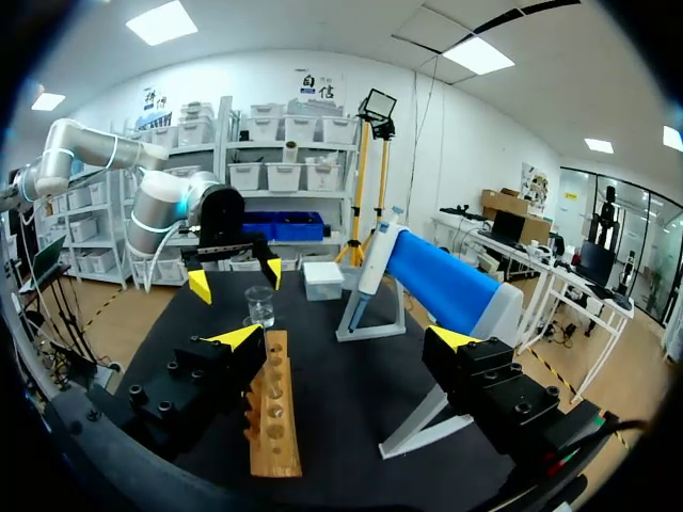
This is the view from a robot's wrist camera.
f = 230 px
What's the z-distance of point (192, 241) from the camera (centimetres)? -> 172.4 cm
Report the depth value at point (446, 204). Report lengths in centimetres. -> 277.9 cm
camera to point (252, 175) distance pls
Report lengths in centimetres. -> 168.1 cm
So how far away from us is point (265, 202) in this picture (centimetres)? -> 227.3 cm
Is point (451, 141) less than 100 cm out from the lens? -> no
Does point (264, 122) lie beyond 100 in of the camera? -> no
